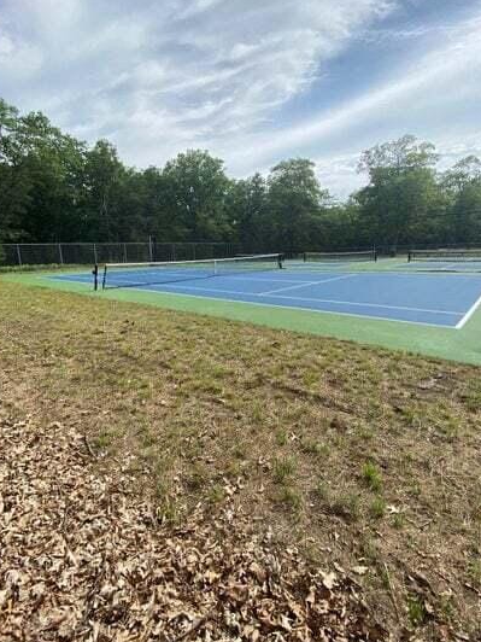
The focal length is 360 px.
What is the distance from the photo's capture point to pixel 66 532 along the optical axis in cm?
217

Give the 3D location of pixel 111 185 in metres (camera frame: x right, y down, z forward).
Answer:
(-14.53, -15.35, 38.91)

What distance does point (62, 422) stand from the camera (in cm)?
348

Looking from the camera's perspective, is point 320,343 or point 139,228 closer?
point 320,343

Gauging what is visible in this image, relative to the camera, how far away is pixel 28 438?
3.20 meters

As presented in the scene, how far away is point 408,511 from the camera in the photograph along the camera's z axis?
2.31 meters

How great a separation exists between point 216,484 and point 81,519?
887 millimetres

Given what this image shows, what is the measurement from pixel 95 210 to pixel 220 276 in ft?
91.8

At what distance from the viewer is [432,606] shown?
1730 mm

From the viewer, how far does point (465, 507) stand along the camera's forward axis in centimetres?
232

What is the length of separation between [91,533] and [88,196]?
4271 cm

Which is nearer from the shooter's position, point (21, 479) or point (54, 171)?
point (21, 479)

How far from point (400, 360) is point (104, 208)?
40181mm

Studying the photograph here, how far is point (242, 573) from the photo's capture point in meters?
1.92

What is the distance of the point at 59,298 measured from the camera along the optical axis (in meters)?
10.7

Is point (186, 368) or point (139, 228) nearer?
point (186, 368)

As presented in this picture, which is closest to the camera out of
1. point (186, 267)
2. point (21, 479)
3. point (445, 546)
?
point (445, 546)

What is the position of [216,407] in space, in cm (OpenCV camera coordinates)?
(-25, 89, 376)

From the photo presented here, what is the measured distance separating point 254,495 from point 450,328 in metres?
5.54

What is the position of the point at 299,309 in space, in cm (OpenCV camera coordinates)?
(143, -31, 867)

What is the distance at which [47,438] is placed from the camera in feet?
10.5

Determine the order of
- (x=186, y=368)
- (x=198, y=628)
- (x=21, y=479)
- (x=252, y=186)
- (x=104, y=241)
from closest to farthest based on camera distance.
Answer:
(x=198, y=628)
(x=21, y=479)
(x=186, y=368)
(x=104, y=241)
(x=252, y=186)

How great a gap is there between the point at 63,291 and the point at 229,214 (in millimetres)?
38693
